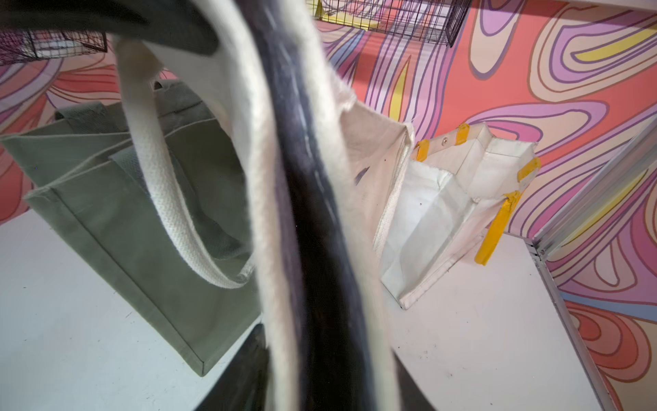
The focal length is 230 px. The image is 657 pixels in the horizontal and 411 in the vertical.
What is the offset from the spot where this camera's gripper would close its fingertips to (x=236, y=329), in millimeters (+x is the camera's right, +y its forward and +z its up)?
(-132, 278, -138)

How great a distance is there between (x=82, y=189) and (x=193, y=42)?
0.19 metres

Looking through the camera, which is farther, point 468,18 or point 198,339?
point 468,18

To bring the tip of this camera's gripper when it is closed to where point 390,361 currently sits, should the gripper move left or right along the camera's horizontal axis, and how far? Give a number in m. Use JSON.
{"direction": "right", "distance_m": 0.019}

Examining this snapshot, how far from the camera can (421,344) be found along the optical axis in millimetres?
387

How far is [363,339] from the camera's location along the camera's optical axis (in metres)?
0.06

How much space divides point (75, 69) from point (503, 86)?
0.99m

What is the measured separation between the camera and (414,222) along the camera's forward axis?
1.287ft

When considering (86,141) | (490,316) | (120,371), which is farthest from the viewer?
(490,316)

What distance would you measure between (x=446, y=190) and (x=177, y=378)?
0.46 meters

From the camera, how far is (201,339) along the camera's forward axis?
0.34 metres

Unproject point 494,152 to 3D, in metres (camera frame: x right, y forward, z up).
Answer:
(0.370, 0.479, 0.103)

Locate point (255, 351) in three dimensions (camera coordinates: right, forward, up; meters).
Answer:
(-0.019, 0.069, -0.041)

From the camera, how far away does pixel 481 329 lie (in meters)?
0.41

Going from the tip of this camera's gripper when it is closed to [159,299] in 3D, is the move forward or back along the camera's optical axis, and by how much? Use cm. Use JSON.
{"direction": "forward", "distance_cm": 17.1}

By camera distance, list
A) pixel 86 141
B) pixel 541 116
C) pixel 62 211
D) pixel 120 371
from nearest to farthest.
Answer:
pixel 62 211
pixel 86 141
pixel 120 371
pixel 541 116

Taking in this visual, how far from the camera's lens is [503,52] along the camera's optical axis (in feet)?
1.50

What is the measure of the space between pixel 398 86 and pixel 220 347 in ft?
2.02

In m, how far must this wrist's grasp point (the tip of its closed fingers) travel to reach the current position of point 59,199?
0.21

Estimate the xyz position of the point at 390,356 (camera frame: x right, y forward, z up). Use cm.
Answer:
(2.0, 6.2, -3.8)

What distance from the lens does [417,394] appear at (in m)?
0.06

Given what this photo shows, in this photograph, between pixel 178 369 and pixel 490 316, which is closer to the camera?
pixel 178 369

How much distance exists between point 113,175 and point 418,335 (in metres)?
0.46

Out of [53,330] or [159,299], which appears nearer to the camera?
[159,299]

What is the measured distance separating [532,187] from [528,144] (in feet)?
0.59

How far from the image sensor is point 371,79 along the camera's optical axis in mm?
562

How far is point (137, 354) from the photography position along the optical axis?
33.9 centimetres
